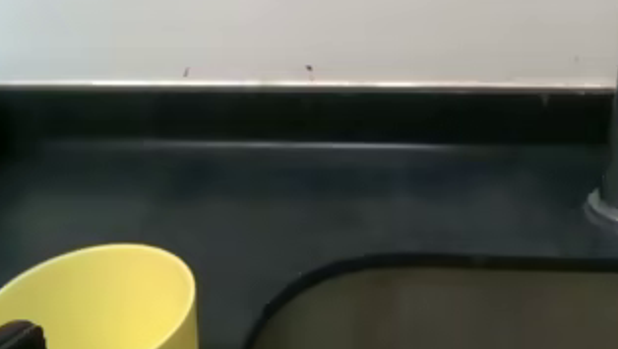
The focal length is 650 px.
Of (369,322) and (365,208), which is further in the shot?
(365,208)

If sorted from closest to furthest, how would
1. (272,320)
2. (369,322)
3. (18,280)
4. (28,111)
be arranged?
(18,280)
(272,320)
(369,322)
(28,111)

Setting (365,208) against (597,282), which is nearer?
(597,282)

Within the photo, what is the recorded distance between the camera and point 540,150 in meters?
0.480

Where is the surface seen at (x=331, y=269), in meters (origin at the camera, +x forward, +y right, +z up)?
(0.382, 0.014, -0.055)

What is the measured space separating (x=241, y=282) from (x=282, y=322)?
3.7 centimetres

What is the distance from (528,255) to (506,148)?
0.436 ft

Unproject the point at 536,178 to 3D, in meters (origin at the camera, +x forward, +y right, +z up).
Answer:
(0.448, 0.162, -0.003)

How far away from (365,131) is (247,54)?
11.1 cm

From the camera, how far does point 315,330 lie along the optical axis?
14.78 inches

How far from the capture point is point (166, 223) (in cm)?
44.3

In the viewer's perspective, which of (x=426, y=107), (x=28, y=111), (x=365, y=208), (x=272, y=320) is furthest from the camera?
(x=28, y=111)

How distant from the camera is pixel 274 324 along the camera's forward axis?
13.81 inches

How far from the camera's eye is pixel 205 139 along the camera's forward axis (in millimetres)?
533

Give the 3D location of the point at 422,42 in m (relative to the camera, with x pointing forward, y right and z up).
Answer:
(0.480, 0.086, 0.100)

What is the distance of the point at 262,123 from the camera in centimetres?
51.6

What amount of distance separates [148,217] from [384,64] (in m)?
0.207

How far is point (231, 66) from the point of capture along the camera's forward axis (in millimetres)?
516

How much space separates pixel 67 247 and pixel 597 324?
13.01 inches

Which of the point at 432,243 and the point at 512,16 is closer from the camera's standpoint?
the point at 432,243

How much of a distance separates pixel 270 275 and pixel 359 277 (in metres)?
0.052

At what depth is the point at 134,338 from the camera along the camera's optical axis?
27.6 cm

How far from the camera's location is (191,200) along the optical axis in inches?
18.30
